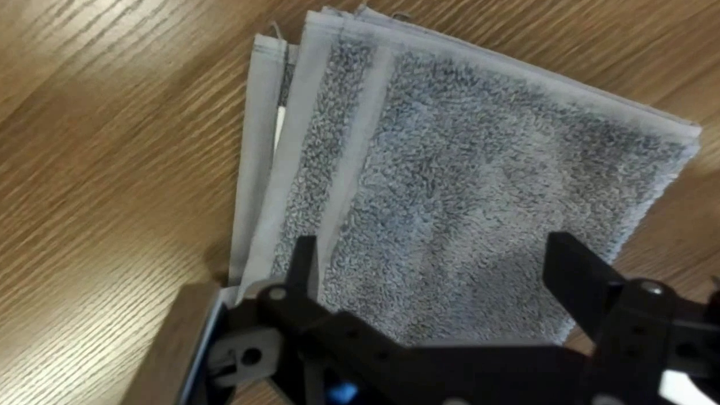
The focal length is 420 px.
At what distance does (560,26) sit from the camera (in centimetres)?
18.4

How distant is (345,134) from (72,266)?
0.17 m

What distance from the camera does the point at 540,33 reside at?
185mm

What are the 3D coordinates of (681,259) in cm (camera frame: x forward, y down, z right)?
(22.2, 3.0, 17.0)

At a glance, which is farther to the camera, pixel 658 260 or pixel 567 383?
pixel 658 260

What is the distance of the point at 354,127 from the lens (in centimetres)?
18.1

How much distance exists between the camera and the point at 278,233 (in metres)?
0.21

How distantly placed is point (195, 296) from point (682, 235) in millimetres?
236

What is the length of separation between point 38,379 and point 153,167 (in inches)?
6.45

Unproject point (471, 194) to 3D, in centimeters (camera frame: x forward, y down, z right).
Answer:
(18.2, -0.3, 4.8)

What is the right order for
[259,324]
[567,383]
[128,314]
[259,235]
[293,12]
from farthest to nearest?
[128,314] → [259,235] → [293,12] → [259,324] → [567,383]

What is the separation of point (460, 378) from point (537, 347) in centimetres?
2.9

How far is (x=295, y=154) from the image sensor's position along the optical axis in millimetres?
193

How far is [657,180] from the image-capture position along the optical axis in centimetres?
15.5

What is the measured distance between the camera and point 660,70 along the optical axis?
190 millimetres

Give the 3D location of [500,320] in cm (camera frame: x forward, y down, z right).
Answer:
(20.3, 5.7, 6.8)

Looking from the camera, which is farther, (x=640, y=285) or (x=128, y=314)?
(x=128, y=314)

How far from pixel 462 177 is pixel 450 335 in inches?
3.32

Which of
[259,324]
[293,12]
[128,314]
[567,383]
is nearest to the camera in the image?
[567,383]

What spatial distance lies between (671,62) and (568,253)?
115 mm

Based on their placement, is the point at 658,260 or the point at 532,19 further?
the point at 658,260

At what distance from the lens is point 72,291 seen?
9.20 inches

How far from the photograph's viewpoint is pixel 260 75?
0.19 meters
